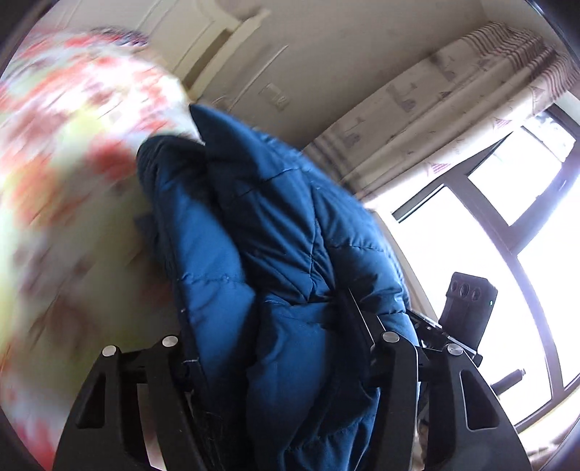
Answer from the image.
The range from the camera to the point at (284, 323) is 84 millimetres.
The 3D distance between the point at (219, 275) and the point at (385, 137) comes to 1049 millimetres.
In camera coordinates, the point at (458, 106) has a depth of 617 millimetres.
